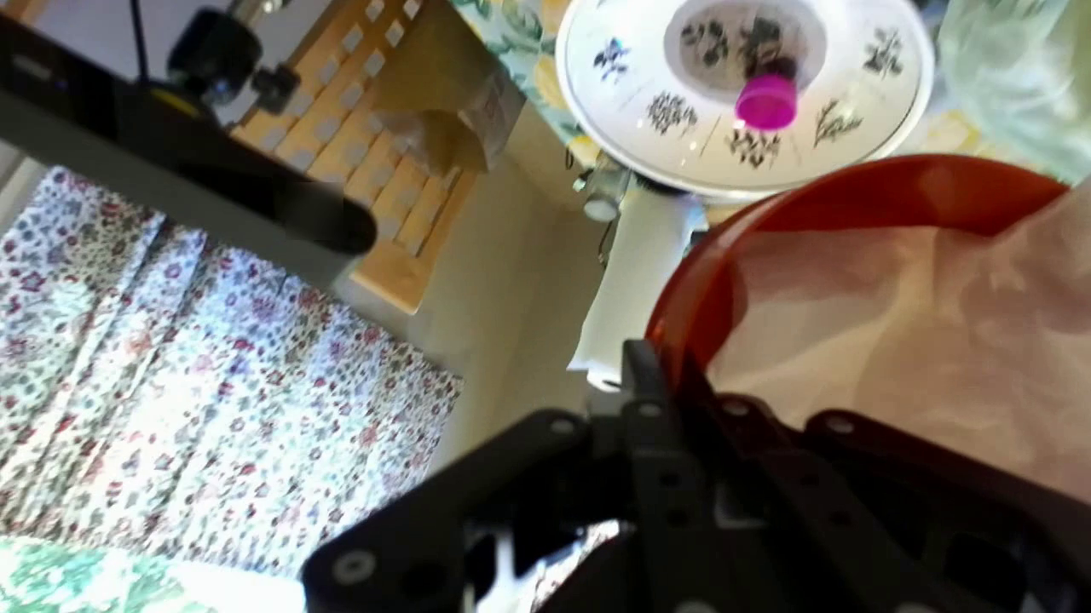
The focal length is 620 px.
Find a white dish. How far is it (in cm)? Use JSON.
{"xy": [596, 111], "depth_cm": 68.9}
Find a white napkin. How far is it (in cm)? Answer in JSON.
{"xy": [903, 341], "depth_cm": 19.0}
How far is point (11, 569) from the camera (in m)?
1.251
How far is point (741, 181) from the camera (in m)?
0.730
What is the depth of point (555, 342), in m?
2.335
